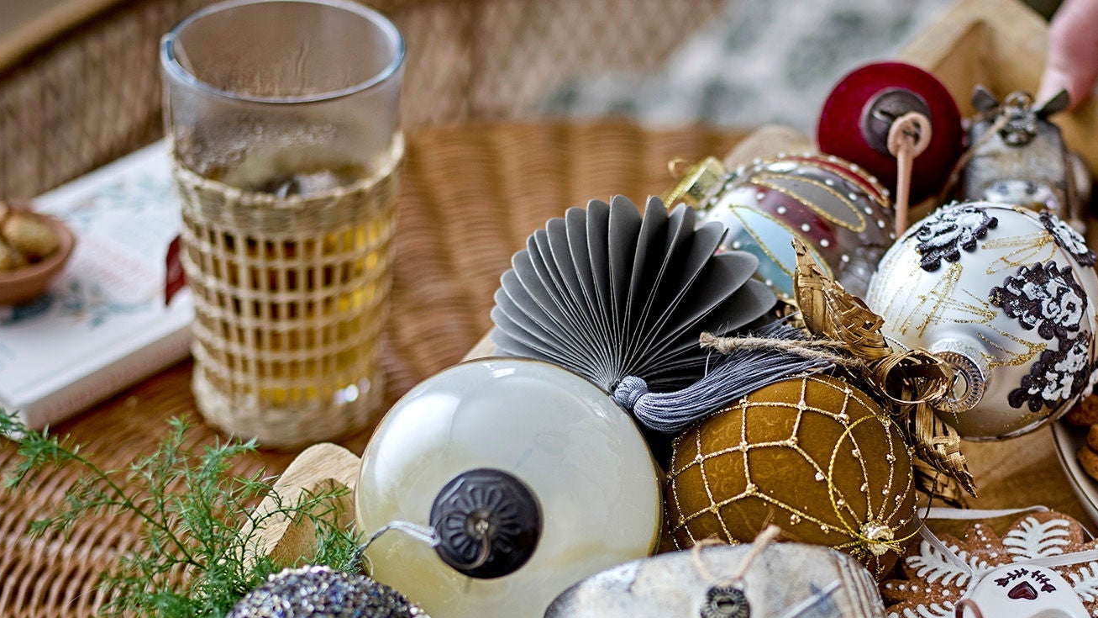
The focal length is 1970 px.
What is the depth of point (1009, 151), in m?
0.928
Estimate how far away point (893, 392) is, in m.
0.783
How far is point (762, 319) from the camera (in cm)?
78.3
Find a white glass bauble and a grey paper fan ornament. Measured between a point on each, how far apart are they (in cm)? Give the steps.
White glass bauble: pixel (540, 464), depth ≈ 71.4 cm
Grey paper fan ornament: pixel (633, 306), depth ≈ 76.9 cm
Offset in the image plane ≈ 7.0 cm
Depth offset = 76.9 - 71.4 = 5.5 cm
Straight-line distance = √(offset in the image plane² + depth offset²) = √(7.0² + 5.5²) = 8.9 cm
